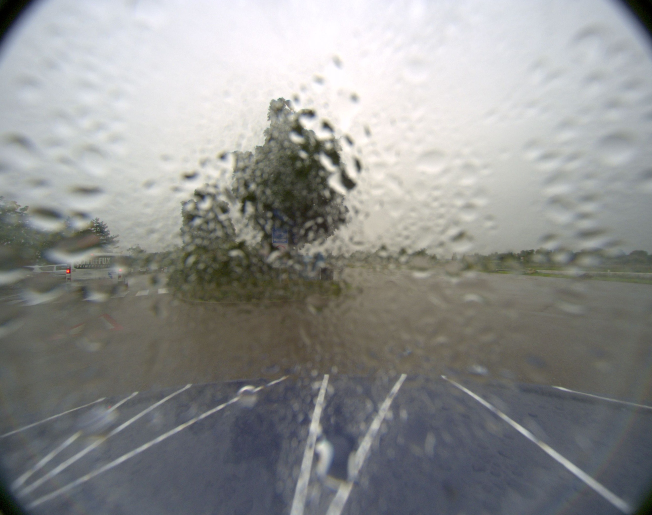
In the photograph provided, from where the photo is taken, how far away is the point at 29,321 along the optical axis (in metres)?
6.49

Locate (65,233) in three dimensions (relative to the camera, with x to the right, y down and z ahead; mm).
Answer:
(-44570, -4526, 38985)

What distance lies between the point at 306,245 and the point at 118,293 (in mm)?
10619

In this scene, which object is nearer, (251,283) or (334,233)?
(334,233)

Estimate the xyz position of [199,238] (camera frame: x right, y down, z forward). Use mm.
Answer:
(-8988, -1517, 16077)

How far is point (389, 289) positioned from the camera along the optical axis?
12.1m

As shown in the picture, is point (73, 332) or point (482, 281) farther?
point (482, 281)

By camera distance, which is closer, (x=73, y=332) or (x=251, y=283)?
(x=73, y=332)

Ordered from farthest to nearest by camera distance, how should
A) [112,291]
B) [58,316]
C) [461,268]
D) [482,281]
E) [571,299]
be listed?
[461,268] → [482,281] → [112,291] → [571,299] → [58,316]

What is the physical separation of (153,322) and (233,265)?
5735 mm

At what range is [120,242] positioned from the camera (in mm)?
50585

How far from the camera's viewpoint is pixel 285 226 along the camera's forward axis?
8.55 meters

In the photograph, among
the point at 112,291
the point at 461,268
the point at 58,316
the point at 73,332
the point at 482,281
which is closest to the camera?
the point at 73,332

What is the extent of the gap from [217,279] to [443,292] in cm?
1073

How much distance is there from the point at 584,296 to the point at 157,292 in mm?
19323

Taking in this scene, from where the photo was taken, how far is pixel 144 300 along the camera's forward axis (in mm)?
9636

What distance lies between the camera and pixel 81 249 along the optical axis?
39.8m

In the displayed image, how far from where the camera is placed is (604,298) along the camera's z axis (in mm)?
8729

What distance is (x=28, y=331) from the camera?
5.58 metres

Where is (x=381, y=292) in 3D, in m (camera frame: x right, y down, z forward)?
(2.56, 1.53, 10.83)

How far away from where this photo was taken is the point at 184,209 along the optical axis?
1663 cm

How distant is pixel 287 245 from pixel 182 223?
12153 mm

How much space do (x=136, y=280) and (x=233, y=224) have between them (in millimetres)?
11566
